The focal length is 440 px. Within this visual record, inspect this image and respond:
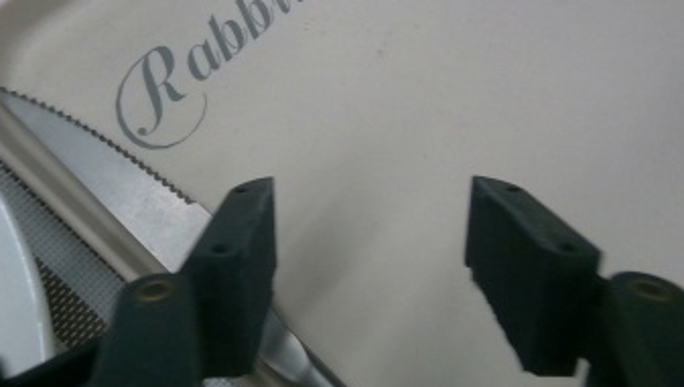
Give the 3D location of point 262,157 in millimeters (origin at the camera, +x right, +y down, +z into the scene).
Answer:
(-27, -12, 148)

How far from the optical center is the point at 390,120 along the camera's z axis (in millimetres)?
160

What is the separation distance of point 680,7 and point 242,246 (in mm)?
234

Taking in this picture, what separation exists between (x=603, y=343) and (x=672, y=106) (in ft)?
0.55

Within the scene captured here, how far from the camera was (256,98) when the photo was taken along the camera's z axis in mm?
153

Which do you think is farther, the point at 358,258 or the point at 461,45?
the point at 461,45

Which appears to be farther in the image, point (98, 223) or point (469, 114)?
point (469, 114)

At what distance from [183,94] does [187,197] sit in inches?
1.43

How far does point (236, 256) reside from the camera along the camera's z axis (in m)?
0.07

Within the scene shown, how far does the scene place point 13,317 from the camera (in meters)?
0.10

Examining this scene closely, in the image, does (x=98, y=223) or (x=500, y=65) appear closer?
(x=98, y=223)

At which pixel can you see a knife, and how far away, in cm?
(98, 155), 13.7 cm

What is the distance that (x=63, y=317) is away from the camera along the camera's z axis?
0.13m

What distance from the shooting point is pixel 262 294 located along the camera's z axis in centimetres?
8.4

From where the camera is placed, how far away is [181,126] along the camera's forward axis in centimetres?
14.5

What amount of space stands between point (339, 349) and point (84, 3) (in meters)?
0.14

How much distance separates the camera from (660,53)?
0.19 m

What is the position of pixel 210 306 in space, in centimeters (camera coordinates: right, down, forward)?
(-2.1, 1.8, 7.1)
